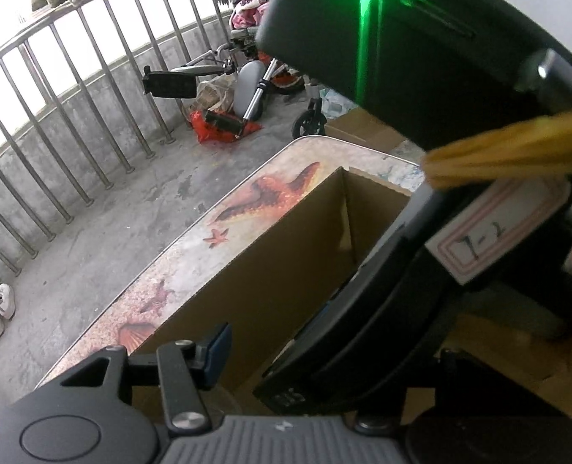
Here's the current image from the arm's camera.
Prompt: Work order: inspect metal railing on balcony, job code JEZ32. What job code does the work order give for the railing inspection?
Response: JEZ32

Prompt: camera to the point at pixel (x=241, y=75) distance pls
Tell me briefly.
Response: Roughly 1.09 m.

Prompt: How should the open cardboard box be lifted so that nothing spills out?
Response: Keep it upright and support the bottom.

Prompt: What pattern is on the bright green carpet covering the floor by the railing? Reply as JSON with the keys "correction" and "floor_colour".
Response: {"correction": "There is no green carpet; the floor by the railing is bare and looks like concrete.", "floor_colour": "grey"}

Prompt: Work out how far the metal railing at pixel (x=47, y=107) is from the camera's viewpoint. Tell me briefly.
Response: Depth: 1.15 m.

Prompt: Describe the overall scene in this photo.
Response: A black gripper or robot part is in the foreground over an open brown cardboard box. The box is next to a surface decorated with starfish pictures. Beyond it are a grey concrete floor, a metal railing, and a parked vehicle with a mirror and handlebar, with some bags and another cardboard box nearby.

